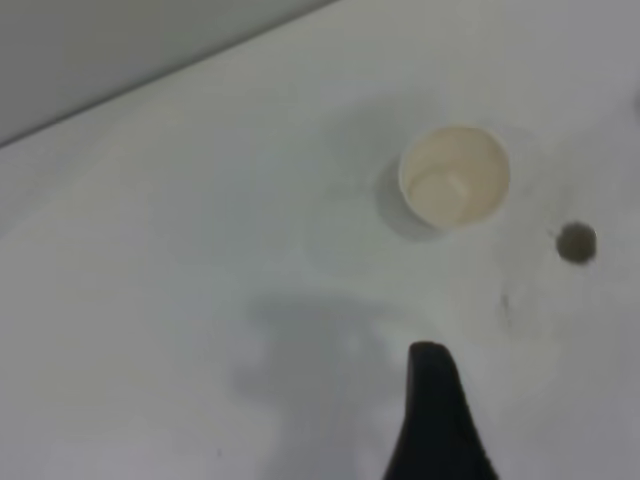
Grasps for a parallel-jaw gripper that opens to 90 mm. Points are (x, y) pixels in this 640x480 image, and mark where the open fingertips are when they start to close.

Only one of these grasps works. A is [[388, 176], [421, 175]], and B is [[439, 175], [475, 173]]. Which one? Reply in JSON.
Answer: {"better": "A", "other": "too_narrow"}

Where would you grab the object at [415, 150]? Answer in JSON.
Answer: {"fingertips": [[431, 172], [507, 214]]}

